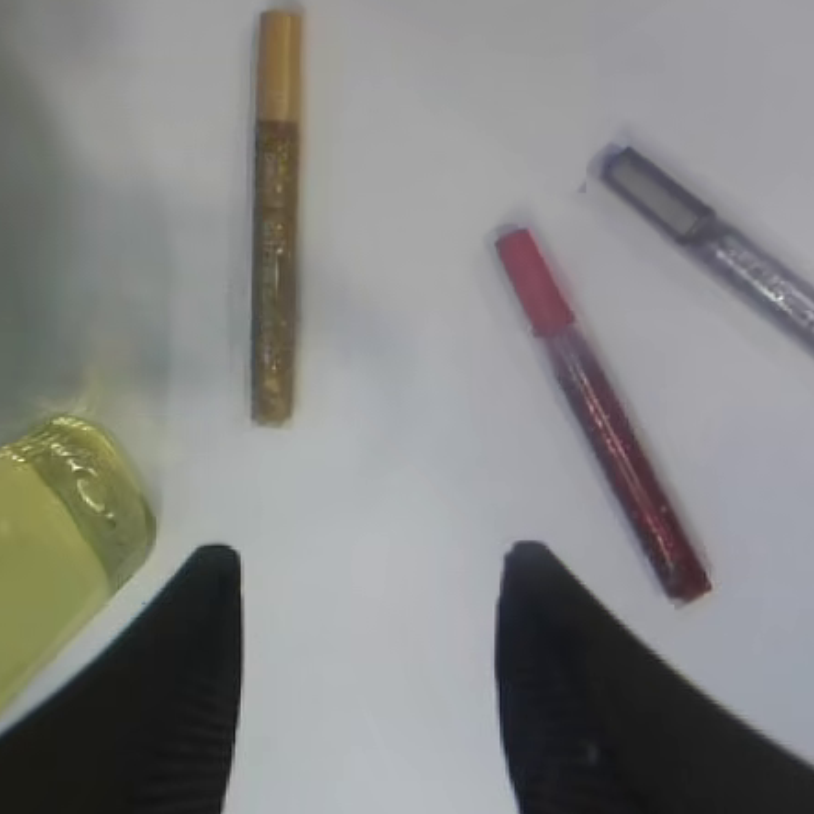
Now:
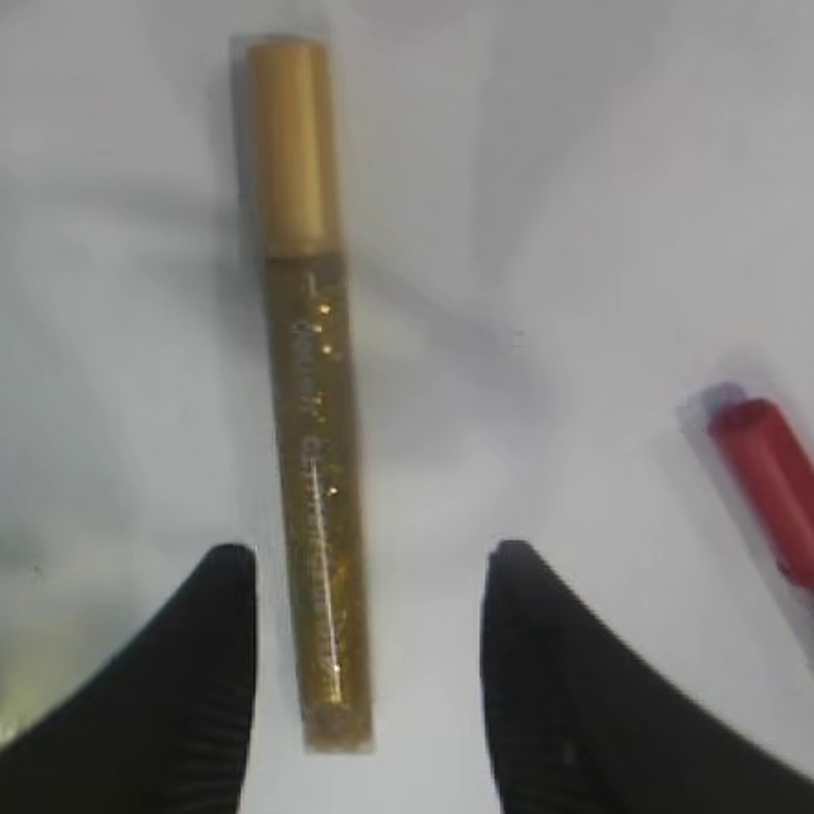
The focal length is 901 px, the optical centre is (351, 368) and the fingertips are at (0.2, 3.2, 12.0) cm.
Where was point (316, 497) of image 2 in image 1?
[270, 255]
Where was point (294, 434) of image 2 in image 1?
[261, 218]
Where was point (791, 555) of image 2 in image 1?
[532, 316]
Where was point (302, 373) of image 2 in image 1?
[268, 183]
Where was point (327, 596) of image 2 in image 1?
[271, 313]
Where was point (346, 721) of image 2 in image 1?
[276, 402]
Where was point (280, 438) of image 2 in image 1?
[254, 221]
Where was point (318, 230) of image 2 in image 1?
[285, 108]
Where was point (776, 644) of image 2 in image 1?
[533, 384]
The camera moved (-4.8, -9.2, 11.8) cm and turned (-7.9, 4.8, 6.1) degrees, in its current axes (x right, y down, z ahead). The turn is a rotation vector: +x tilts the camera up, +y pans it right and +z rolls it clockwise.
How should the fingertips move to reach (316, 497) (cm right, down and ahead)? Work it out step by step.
In image 1: (270, 255)
Lens distortion: small
Corrected for the turn = (270, 255) rotated by (7.9, -4.8, -6.1) degrees = (171, 138)
Disparity in y = 138 - 497 = -359 px
Pixels from centre = 138 - 368 = -230 px
Depth = (focal length · move down - pixels from centre · move ahead) / disparity = (901 · (-9.2) - (-230) · 11.8) / (-359) = (-8289.2 - (-2714)) / (-359) = -5575.2 / (-359) = 15.5 cm
Right of the camera = (x - centre x) · depth / focal length = (316 - 351) · 15.5 / 901 = -0.6 cm
Down from the camera = (y - centre y) · depth / focal length = (497 - 368) · 15.5 / 901 = 2.2 cm
Offset = (right, down, depth) - fingertips = (-0.6, 2.2, 15.5) - (0.2, 3.2, 12.0) = (-0.8, -1.0, 3.5) cm
Is that point where the fingertips would close? no
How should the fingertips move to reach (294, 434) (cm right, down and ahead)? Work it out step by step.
In image 1: (261, 218)
Lens distortion: small
Corrected for the turn = (261, 218) rotated by (7.9, -4.8, -6.1) degrees = (157, 99)
Disparity in y = 99 - 434 = -335 px
Pixels from centre = 99 - 368 = -269 px
Depth = (focal length · move down - pixels from centre · move ahead) / disparity = (901 · (-9.2) - (-269) · 11.8) / (-335) = (-8289.2 - (-3174.2)) / (-335) = -5115 / (-335) = 15.3 cm
Right of the camera = (x - centre x) · depth / focal length = (294 - 351) · 15.3 / 901 = -1.0 cm
Down from the camera = (y - centre y) · depth / focal length = (434 - 368) · 15.3 / 901 = 1.1 cm
Offset = (right, down, depth) - fingertips = (-1.0, 1.1, 15.3) - (0.2, 3.2, 12.0) = (-1.2, -2.1, 3.3) cm
Is that point where the fingertips would close? no
